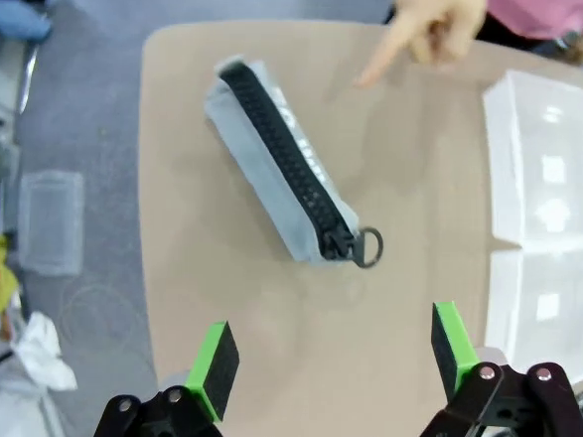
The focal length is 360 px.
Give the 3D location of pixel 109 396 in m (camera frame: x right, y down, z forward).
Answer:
(-0.758, 0.740, 1.240)

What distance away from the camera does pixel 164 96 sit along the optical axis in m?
0.384

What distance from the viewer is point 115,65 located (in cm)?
124.5

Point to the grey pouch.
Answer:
(283, 176)

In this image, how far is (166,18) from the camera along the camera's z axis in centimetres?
126.5

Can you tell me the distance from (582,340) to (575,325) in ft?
0.152

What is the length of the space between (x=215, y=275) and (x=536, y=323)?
18.59 inches

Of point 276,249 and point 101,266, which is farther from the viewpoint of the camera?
point 101,266

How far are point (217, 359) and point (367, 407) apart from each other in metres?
0.382

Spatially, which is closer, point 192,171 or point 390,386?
point 192,171

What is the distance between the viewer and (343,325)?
411mm

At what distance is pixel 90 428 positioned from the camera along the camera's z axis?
1.227 metres

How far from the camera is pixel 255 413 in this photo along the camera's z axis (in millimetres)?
402

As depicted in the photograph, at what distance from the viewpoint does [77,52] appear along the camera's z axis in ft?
4.015

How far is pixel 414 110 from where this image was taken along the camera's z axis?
41.6 centimetres

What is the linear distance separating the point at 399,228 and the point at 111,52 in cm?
138.4

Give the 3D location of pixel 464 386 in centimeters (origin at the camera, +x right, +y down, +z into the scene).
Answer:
(4.4, 4.3, 7.8)

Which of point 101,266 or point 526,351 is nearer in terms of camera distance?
point 526,351
